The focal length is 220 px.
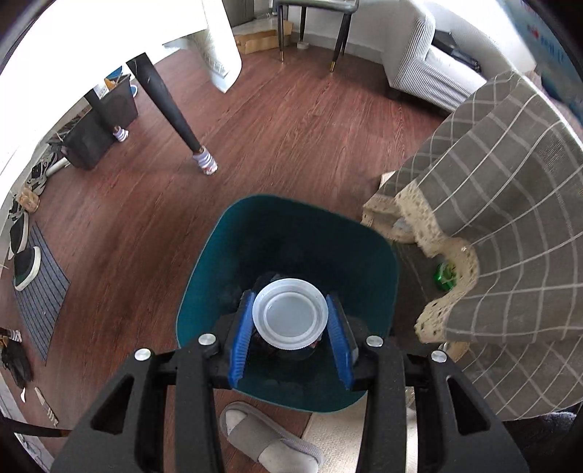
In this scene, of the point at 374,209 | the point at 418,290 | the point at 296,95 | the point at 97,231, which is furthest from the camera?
the point at 296,95

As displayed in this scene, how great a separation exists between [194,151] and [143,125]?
1.642 ft

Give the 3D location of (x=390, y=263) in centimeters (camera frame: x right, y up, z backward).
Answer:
(12.2, -2.7, -25.1)

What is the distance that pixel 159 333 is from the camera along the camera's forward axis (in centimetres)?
44.4

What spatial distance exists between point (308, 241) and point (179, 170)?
524mm

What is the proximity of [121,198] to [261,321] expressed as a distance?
0.736 meters

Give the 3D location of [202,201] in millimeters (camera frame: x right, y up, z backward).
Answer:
(-244, 110, -586)

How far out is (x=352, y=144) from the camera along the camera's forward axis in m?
0.704

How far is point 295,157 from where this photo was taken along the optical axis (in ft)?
2.170

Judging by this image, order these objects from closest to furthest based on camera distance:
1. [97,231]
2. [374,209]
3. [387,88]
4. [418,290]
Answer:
[418,290], [374,209], [97,231], [387,88]

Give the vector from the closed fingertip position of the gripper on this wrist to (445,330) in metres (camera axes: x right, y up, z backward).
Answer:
(0.149, -0.051, -0.032)

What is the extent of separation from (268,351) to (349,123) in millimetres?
801

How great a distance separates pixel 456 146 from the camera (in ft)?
0.557

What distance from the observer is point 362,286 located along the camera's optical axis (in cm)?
33.3

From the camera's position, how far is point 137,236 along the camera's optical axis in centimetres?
53.4

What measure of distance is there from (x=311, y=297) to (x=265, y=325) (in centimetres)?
3.0

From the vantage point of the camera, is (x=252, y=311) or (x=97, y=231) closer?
(x=252, y=311)

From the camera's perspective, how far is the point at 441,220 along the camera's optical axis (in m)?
0.189

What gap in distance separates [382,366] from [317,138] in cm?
75.5

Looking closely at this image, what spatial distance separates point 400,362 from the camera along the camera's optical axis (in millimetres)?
62

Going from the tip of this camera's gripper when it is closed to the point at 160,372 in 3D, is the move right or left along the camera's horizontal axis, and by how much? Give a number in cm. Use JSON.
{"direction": "left", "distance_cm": 4.7}

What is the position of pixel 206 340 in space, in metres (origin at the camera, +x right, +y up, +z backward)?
(-0.032, -0.038, -0.076)

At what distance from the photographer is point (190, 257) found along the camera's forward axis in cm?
52.3

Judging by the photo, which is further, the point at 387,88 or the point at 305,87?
the point at 387,88

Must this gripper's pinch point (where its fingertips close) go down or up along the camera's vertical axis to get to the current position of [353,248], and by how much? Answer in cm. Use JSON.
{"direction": "up", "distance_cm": 2.5}

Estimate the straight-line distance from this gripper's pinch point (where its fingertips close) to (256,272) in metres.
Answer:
0.350

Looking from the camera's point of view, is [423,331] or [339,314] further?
[423,331]
